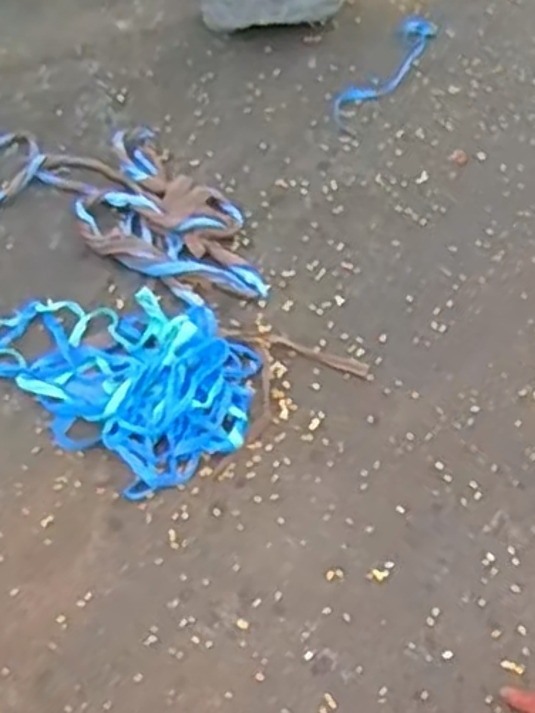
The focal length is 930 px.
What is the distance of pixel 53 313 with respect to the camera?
1.727m

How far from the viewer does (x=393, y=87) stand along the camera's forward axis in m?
2.005

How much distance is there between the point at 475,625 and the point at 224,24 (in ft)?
4.565

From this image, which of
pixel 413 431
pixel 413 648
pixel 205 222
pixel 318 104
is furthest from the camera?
pixel 318 104

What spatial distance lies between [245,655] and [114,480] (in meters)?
0.380

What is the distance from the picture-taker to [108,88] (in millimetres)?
2110

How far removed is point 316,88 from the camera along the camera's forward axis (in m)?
2.034

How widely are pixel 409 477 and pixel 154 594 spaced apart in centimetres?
43.3

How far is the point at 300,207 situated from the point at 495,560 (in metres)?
0.802

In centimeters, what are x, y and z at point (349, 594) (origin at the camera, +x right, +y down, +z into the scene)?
(12.1, 35.1, 136.1)

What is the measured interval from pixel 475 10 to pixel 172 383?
118.2 cm

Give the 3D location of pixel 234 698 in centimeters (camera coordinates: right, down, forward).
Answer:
(-4.7, 48.0, 129.6)

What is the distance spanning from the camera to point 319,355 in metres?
1.616

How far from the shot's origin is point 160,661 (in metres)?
1.348

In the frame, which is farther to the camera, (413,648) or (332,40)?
(332,40)

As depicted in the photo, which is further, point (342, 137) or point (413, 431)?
point (342, 137)

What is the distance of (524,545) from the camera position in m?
1.369

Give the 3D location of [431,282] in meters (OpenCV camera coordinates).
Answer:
(0.298, -0.134, 1.678)

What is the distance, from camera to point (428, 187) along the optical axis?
1826mm

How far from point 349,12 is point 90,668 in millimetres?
1533

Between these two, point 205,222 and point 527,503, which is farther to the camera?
point 205,222

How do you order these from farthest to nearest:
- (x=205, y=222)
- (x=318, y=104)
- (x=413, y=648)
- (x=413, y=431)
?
(x=318, y=104)
(x=205, y=222)
(x=413, y=431)
(x=413, y=648)

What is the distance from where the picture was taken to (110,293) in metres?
1.743
